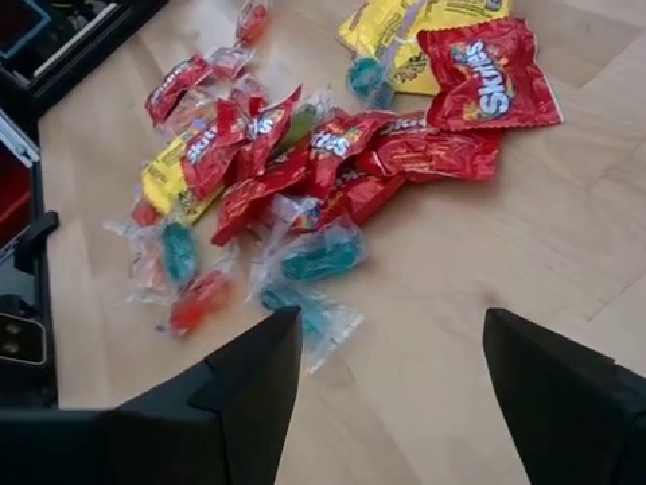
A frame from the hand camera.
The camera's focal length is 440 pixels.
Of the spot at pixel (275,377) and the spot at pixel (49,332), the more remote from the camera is the spot at pixel (49,332).
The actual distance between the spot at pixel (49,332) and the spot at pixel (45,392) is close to 5.4 centimeters.
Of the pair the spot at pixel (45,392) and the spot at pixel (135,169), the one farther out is the spot at pixel (135,169).
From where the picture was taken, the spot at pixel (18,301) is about 36.3 centimeters away.
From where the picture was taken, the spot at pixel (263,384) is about 7.4 centimeters away.
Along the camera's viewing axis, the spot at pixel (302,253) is 24.0 centimeters out.
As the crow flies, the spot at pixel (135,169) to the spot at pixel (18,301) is 14.5 centimeters.
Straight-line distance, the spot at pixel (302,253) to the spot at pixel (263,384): 16.7 centimeters.
